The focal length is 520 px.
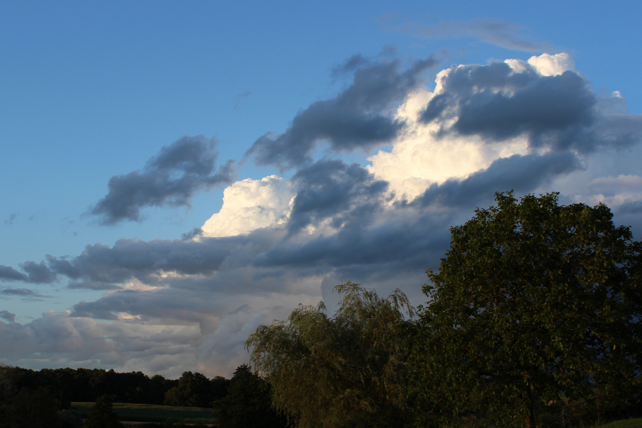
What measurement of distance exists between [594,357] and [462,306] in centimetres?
534

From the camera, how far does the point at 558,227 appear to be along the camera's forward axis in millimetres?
22839

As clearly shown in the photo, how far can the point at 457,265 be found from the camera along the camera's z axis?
24.2 metres

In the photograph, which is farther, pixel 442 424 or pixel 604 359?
pixel 442 424

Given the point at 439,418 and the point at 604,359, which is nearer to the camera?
the point at 604,359

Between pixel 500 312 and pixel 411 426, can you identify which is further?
pixel 411 426

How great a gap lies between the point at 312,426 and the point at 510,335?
1577 cm

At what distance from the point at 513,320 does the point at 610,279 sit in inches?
167

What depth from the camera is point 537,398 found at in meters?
23.5

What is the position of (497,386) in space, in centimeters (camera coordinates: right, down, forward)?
(713, 699, 2148)

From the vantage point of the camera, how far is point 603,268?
21.0 metres

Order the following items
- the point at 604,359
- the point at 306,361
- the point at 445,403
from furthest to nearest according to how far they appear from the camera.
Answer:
the point at 306,361 → the point at 445,403 → the point at 604,359

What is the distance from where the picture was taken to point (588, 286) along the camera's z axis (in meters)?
21.4

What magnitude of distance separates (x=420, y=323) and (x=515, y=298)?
212 inches

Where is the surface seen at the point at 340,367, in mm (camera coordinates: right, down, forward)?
(1147, 9123, 30920)

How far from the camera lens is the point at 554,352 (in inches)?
811

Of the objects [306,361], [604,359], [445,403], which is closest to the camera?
[604,359]

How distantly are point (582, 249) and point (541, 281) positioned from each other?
233 cm

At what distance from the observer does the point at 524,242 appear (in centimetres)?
2255

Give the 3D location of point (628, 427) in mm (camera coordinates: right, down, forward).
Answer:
(16365, 11416, 28670)

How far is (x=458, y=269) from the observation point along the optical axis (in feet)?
77.7

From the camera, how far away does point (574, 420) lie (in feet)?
114

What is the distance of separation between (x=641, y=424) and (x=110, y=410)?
53.6 m
